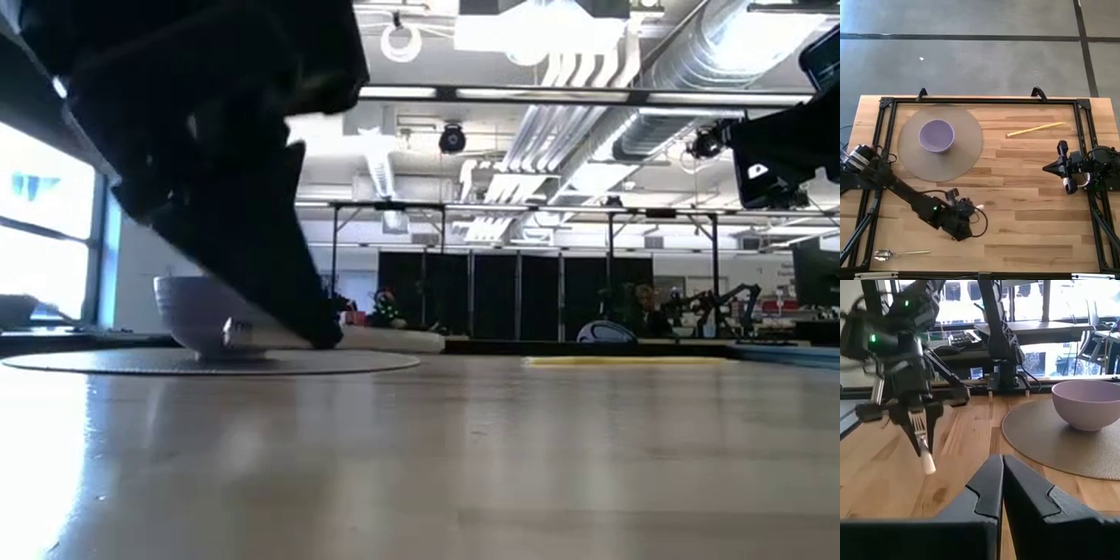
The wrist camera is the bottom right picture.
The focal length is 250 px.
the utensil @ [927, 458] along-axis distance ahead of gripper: 0.25 meters.
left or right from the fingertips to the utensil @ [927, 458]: Left.
